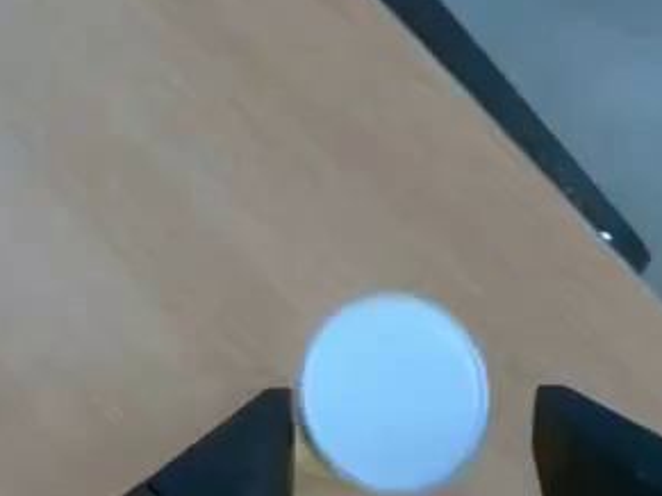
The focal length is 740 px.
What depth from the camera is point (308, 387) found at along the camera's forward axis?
0.097m

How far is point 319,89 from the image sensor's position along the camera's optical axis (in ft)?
0.546

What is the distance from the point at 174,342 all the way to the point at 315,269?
0.112 ft

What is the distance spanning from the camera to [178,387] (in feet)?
0.515

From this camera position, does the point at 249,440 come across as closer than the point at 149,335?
Yes

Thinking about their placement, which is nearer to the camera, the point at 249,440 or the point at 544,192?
the point at 249,440

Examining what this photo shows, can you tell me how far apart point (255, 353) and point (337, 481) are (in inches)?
1.30

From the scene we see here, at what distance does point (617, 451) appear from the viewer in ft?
0.258

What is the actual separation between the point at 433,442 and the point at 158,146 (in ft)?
0.315

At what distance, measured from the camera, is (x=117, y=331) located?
15.7 cm

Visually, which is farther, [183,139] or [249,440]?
[183,139]

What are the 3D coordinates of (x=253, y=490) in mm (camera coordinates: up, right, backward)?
(-26, -8, -77)

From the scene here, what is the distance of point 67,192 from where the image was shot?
0.523ft

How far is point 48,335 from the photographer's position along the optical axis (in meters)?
0.156

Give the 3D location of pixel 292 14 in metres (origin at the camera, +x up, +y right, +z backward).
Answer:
(0.052, -0.008, -0.168)

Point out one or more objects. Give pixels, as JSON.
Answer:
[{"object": "upright white-capped bottle", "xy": [394, 392]}]

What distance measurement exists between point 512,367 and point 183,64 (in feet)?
0.326

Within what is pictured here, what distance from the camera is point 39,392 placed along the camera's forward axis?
0.154 meters
